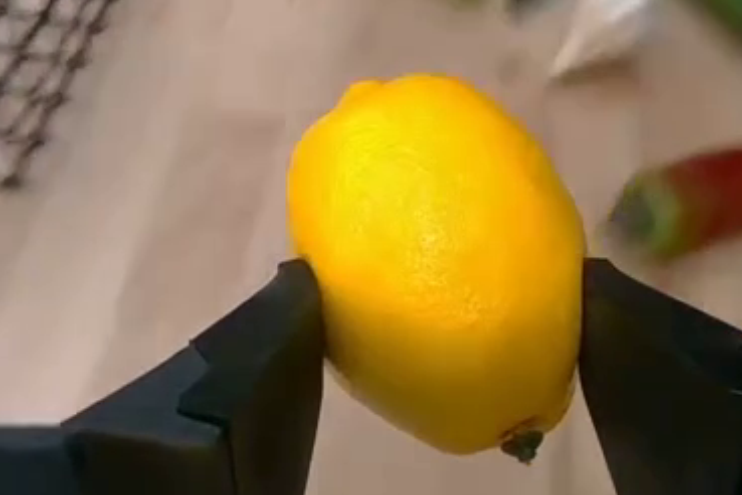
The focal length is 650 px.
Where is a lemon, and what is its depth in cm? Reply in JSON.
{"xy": [433, 214], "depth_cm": 9.4}
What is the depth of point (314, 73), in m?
0.350
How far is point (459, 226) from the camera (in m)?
0.093
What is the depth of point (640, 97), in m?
0.371
